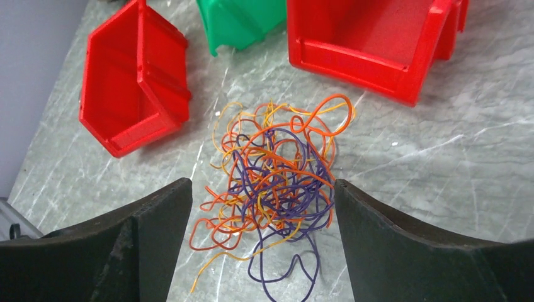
Prompt: Tell me if the gripper is on the right or left side of the large red bin at (371, 43) as shown in the photo.
A: left
B: right
Response: A

Prompt: On which side of the small red bin at (136, 94) do the gripper's jaws appear in the photo, left or right?
A: left
B: right
Response: B

Prompt: For moving the large red bin at (371, 43) to the small red bin at (136, 94), state the direction in the image: up or down.
A: down
B: up
Response: A

Prompt: do the fingertips overshoot the small red bin at (136, 94) when the gripper goes 30 centimeters forward?
A: No
B: Yes
Response: B

Prompt: To get to the small red bin at (136, 94), which way along the depth axis does the large red bin at (371, 43) move, closer to the camera or farther from it?
A: farther
B: closer
Response: A

